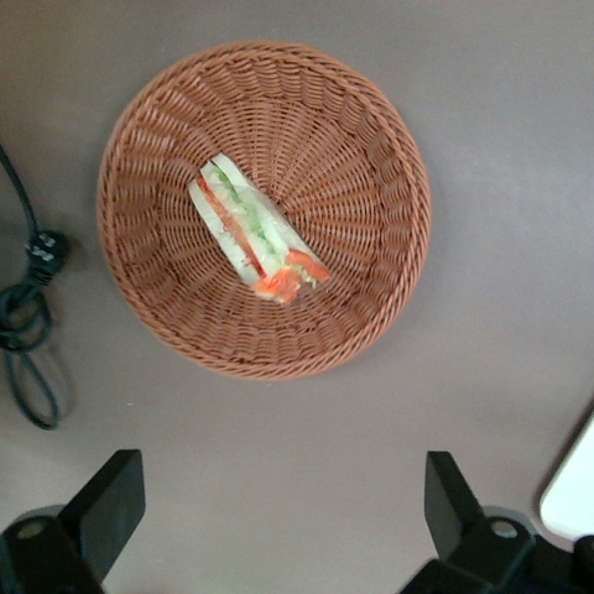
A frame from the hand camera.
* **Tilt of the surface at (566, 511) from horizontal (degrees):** 1°
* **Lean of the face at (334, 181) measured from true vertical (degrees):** 83°
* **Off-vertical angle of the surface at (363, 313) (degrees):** 26°
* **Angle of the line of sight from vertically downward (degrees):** 16°
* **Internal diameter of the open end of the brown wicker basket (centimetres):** 27.3 centimetres
